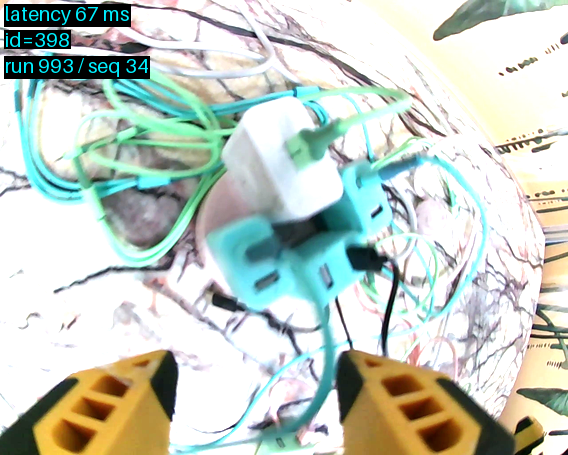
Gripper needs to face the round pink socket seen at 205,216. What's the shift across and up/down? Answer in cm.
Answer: 2.3 centimeters left and 0.0 centimeters up
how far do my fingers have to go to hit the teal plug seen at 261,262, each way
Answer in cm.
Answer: 0.9 centimeters right, 0.7 centimeters up and 4.5 centimeters forward
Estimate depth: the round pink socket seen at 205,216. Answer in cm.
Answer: Around 18.3 centimeters
